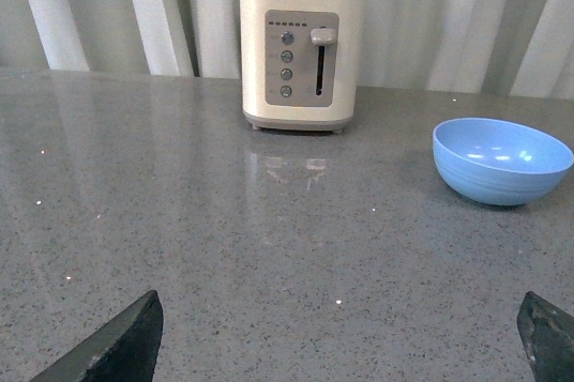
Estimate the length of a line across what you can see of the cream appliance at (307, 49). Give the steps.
True size: about 14.2 cm
Opposite edges: (241, 48), (359, 51)
Size in pixels = sqrt((359 - 241)^2 + (51 - 48)^2) = 118 px
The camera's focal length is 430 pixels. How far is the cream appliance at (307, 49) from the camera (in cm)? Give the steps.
Depth = focal length * true size / size in pixels = 430 * 14.2 / 118 = 51.7 cm
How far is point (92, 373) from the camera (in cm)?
7.1
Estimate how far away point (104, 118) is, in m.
0.609
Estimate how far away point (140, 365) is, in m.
0.087
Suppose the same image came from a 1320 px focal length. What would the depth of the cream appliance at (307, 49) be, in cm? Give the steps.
Depth = focal length * true size / size in pixels = 1320 * 14.2 / 118 = 158.8 cm
